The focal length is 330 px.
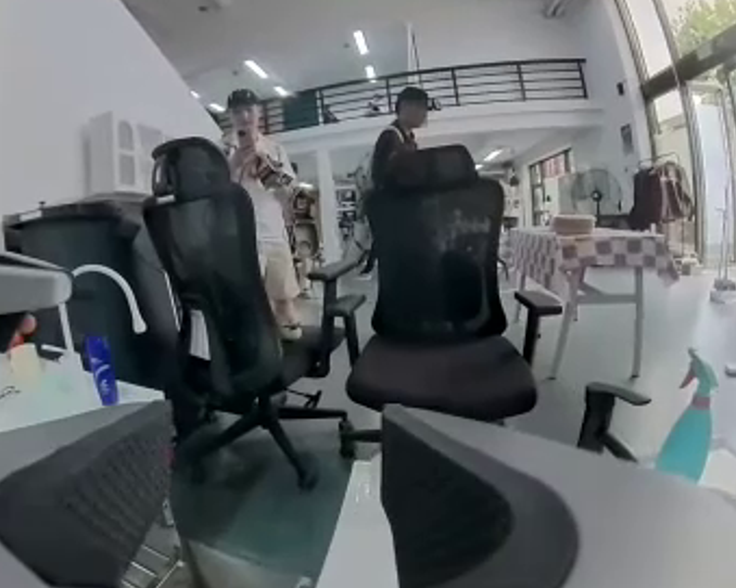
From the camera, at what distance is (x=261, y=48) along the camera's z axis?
5.340 m

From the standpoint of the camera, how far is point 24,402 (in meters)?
0.586

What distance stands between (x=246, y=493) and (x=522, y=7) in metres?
7.816

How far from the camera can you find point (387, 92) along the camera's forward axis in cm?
572.2

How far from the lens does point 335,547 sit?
1.283ft

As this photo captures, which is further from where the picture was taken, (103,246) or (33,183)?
(33,183)

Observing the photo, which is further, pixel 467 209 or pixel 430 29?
pixel 430 29

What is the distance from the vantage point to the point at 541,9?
4.748m

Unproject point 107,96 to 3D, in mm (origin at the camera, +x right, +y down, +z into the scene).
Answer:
(-2093, -1645, 1837)

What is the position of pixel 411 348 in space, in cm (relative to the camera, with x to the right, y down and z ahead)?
(14.9, 18.4, 115.7)

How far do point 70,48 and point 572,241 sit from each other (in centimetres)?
350.9

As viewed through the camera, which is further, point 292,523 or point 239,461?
point 239,461

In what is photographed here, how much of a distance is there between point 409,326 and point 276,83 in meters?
6.727

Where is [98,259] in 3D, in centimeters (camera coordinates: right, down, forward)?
(-89.5, -9.5, 85.7)

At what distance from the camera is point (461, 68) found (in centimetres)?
535.6

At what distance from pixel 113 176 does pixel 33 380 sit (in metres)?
1.846

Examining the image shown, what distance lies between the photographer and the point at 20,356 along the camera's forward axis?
65.1 centimetres

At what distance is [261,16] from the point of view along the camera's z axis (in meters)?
4.937

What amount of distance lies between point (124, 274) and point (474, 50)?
22.823 feet

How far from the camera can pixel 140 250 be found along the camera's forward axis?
0.986 m

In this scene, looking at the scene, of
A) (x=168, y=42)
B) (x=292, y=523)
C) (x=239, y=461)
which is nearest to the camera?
(x=292, y=523)

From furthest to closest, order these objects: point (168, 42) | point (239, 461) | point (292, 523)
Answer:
1. point (168, 42)
2. point (239, 461)
3. point (292, 523)

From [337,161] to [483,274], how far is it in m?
5.639
